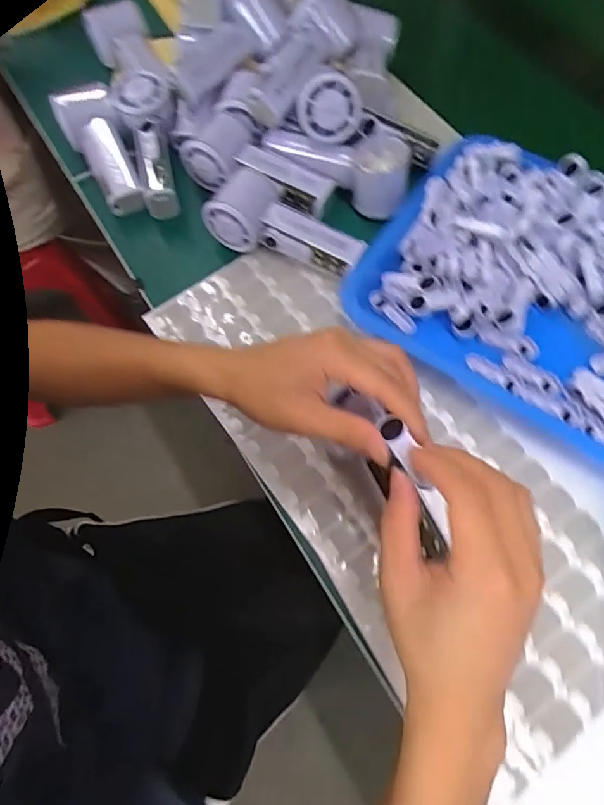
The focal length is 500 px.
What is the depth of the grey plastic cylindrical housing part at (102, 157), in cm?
52.6
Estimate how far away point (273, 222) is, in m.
0.46
